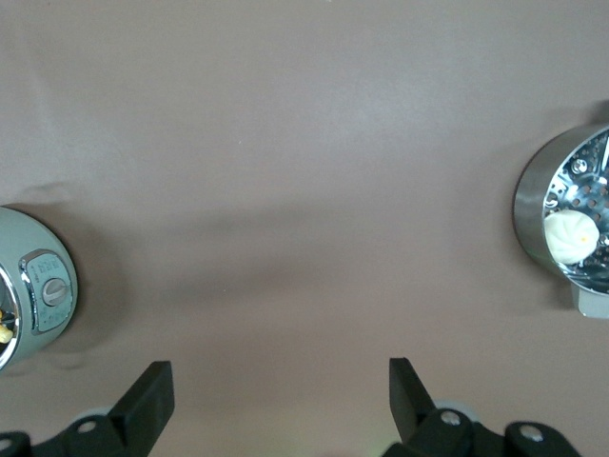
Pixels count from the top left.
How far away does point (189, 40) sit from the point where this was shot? Point (189, 40) sits about 20.9 inches away.
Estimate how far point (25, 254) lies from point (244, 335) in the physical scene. ~13.3 inches
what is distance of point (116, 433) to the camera 4.1 inches from the camera.
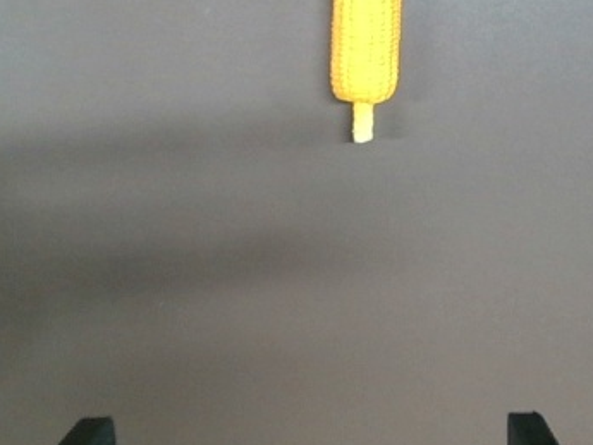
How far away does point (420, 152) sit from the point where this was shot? Point (420, 152) sits about 19.9 inches away.
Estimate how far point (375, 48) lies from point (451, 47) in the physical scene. ~2.6 inches
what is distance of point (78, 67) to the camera 20.3 inches from the camera.
